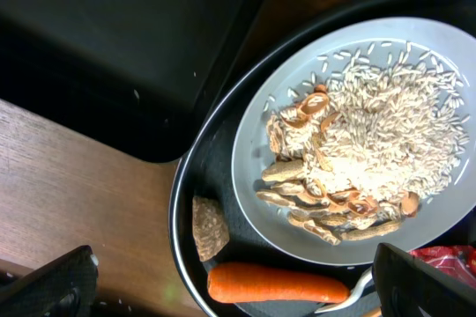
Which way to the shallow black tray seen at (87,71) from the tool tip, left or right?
left
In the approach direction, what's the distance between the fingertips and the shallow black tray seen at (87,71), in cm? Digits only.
13
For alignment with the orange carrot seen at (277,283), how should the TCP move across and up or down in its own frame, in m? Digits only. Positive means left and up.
-0.03, -0.13
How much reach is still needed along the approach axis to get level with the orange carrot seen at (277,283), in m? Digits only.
0.10
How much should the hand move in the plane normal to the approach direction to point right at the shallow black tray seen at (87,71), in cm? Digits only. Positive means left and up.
10, 4
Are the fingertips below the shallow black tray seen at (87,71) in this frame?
yes
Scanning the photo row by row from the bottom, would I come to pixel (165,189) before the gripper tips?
no
